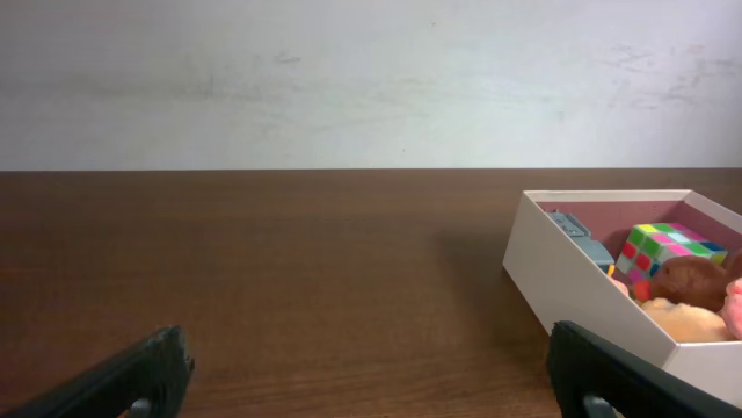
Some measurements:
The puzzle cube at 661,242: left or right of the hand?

Right

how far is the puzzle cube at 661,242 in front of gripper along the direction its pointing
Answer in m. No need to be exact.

0.25 meters

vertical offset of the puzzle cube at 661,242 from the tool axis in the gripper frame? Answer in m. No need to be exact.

Down 0.12 meters

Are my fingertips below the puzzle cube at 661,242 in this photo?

Yes

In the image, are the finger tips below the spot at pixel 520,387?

No

